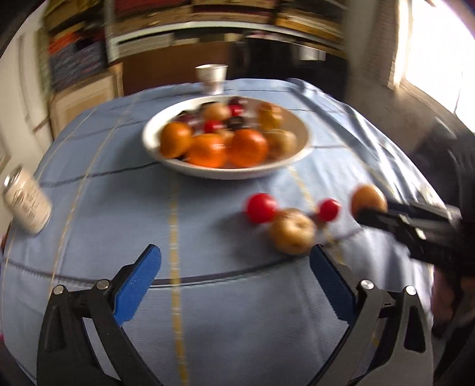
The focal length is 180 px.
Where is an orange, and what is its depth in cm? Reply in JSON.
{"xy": [249, 148], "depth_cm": 20.0}
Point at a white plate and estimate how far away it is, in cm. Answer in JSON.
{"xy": [150, 134], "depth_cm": 23.6}
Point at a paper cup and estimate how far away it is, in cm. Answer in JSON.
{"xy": [211, 75], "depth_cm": 41.0}
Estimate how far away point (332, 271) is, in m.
0.079
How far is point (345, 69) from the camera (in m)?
1.096
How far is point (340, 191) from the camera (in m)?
0.223
